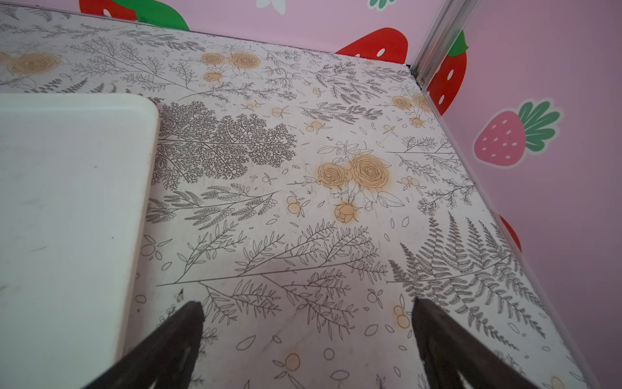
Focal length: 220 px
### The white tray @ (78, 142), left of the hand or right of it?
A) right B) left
B

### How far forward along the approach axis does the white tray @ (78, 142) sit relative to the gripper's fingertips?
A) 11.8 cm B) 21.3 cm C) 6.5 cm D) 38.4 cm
A

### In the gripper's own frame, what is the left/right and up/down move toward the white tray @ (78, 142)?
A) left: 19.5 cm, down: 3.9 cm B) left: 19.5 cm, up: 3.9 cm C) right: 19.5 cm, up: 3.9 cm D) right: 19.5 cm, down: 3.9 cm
B

